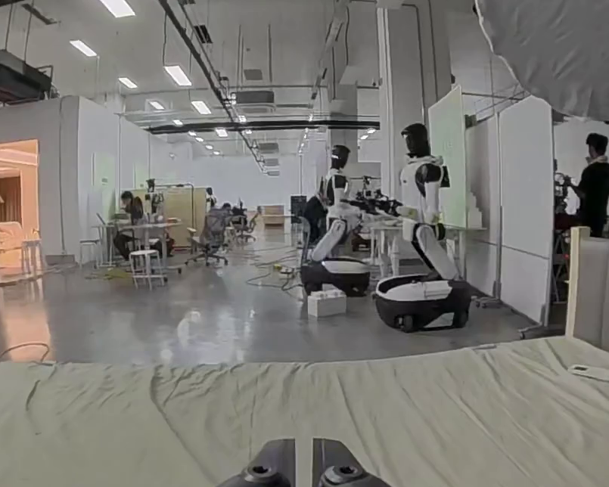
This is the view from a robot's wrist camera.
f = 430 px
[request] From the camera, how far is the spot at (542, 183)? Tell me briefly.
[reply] It's 2.83 m away.
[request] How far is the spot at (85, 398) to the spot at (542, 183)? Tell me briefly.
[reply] Close to 3.07 m.
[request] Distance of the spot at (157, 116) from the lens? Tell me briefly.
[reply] The spot at (157, 116) sits about 8.03 m away.
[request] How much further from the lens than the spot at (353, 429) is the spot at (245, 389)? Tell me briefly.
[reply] About 0.22 m further away.
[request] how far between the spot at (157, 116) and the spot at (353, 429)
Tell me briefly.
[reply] Around 8.33 m, point to point.
